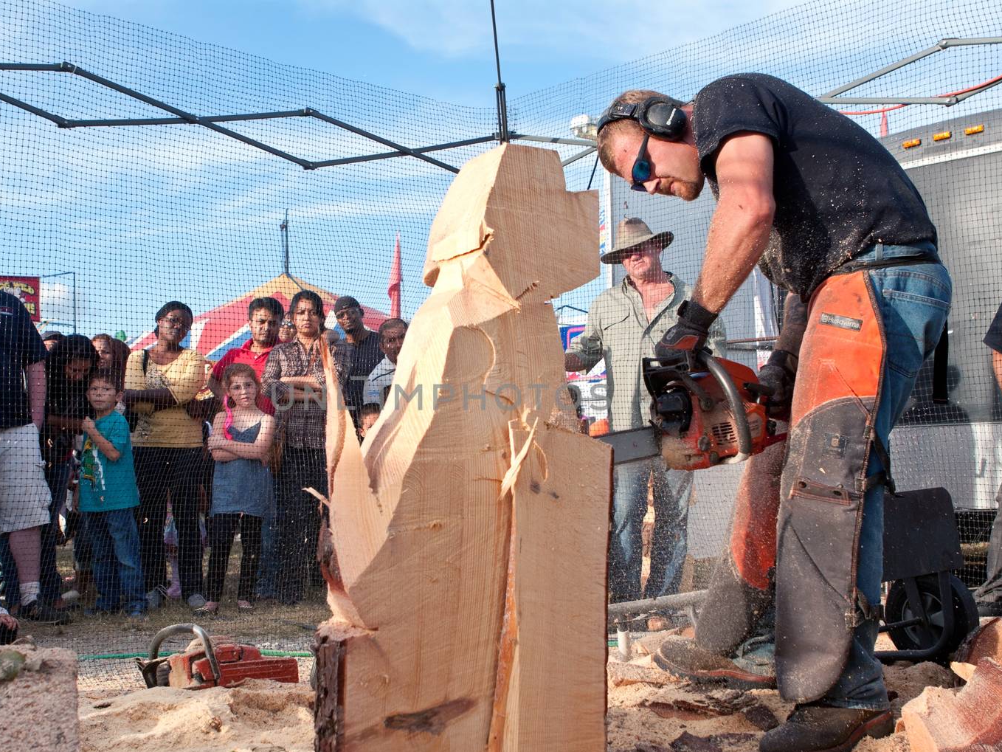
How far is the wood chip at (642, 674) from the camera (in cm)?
280.1
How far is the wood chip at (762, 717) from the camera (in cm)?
240.2
